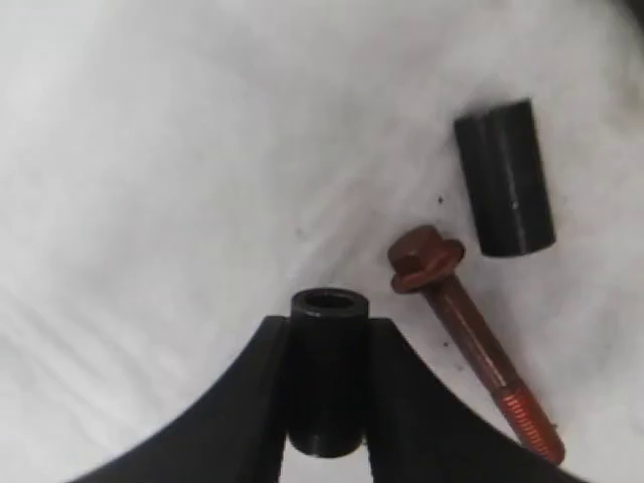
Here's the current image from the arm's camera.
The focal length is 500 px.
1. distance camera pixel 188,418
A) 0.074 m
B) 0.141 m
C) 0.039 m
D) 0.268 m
A
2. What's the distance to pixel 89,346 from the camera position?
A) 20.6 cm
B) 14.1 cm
B
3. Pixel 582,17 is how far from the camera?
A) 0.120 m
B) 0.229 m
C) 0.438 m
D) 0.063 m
A
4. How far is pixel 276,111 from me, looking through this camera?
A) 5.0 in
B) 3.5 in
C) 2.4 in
A
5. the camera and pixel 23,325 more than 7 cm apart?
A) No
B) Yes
B
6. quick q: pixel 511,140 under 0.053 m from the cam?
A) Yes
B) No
B
